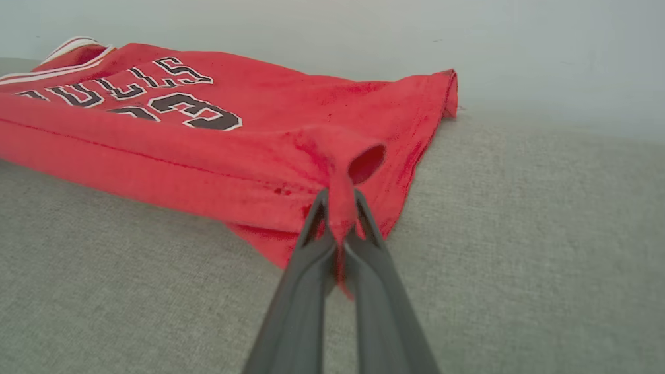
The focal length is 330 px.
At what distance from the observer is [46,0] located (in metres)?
0.504

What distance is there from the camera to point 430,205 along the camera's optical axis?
201 millimetres

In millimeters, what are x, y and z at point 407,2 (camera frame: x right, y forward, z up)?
(81, 343, 202)

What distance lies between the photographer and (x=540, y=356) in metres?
0.143

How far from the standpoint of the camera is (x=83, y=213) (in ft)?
0.688

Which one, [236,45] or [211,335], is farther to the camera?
[236,45]

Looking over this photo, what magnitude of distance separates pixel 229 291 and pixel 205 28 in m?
0.414

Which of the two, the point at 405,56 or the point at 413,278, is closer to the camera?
the point at 413,278

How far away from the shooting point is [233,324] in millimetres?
159

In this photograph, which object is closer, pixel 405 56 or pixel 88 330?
pixel 88 330

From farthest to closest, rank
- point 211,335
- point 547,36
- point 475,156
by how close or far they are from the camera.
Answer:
point 547,36 > point 475,156 > point 211,335

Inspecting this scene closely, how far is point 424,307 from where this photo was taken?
159 millimetres

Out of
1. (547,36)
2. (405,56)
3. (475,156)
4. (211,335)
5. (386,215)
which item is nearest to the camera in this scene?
(211,335)

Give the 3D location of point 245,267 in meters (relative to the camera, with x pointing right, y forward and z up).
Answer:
(-0.048, 0.178, -0.044)

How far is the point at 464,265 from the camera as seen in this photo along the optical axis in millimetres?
173

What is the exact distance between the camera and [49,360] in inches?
6.01

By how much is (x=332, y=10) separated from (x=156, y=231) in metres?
0.316

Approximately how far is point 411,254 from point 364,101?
135mm

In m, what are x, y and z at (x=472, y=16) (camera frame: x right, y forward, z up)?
(0.149, 0.335, 0.182)

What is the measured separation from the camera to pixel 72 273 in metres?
0.182

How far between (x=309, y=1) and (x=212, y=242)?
317 millimetres

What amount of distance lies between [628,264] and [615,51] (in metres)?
0.267

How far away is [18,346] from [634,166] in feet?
1.274
